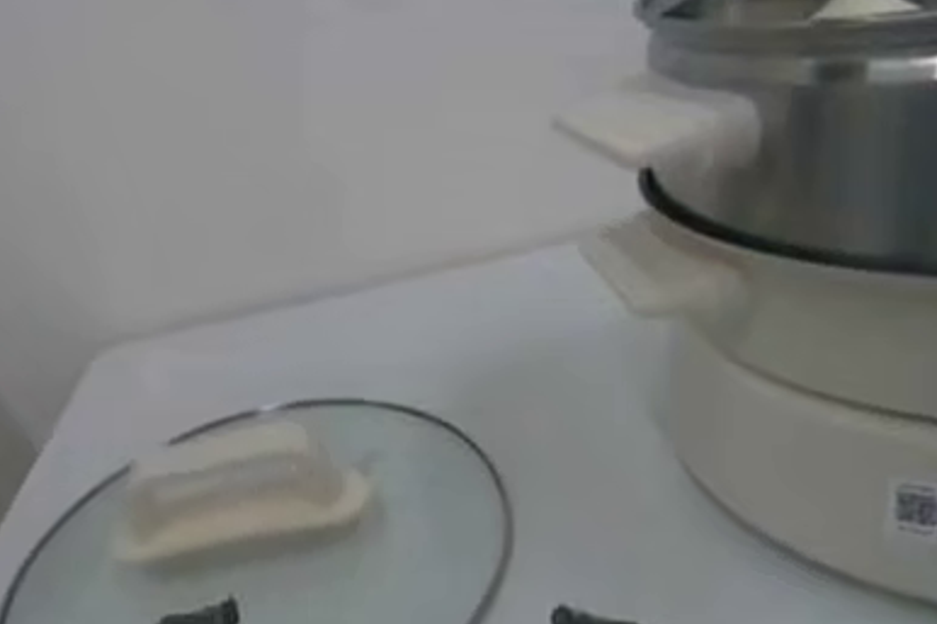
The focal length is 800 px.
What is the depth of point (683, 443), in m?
0.389
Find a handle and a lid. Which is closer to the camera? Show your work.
Handle: pixel (651, 122), depth ≈ 27.9 cm
Lid: pixel (360, 596), depth ≈ 38.8 cm
Comparison: 27.9 < 38.8
Closer to the camera: handle
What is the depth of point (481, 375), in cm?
54.0
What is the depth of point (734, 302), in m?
0.297
